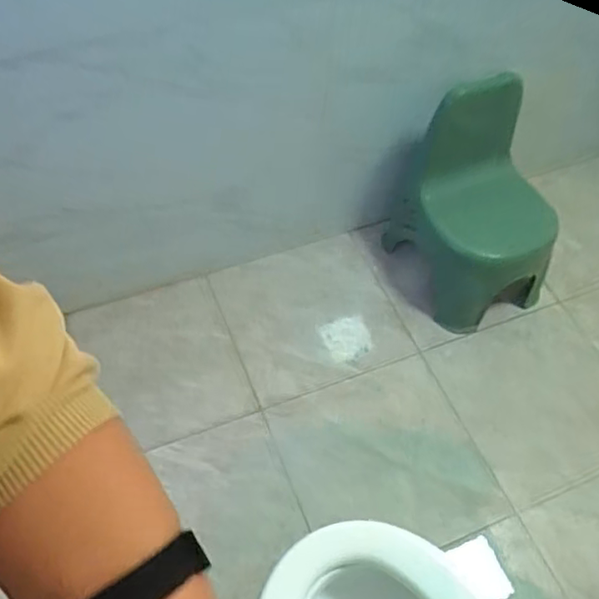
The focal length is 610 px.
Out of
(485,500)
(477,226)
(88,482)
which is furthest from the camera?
(477,226)

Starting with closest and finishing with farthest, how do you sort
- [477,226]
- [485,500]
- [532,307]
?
[485,500]
[477,226]
[532,307]

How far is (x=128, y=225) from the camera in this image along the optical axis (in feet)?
4.432

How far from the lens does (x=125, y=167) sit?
1.199 metres

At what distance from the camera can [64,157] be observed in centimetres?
113.2

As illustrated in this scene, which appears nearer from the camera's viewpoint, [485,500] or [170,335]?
[485,500]

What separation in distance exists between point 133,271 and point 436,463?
2.683 feet

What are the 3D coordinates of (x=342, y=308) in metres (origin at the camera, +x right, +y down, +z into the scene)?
(0.101, 0.021, 1.441)

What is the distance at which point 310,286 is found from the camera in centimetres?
144.3

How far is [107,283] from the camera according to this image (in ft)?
4.869

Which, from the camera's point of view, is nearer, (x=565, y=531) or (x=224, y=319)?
(x=565, y=531)

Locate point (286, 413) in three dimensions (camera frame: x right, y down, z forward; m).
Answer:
(-0.028, 0.249, 1.337)

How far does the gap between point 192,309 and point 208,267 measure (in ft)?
0.430

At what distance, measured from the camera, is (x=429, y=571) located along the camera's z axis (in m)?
0.773

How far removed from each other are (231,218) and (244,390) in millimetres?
391

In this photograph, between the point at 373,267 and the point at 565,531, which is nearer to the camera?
the point at 565,531

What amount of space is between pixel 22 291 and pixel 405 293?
124.3cm

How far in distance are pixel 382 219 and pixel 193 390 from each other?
66.6 centimetres

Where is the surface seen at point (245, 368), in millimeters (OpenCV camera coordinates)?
(-120, 154, 1367)

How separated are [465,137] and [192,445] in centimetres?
87.7

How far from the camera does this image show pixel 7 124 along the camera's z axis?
1048mm

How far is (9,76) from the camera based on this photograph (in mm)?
951

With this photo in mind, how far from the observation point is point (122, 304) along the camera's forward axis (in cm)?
142.8
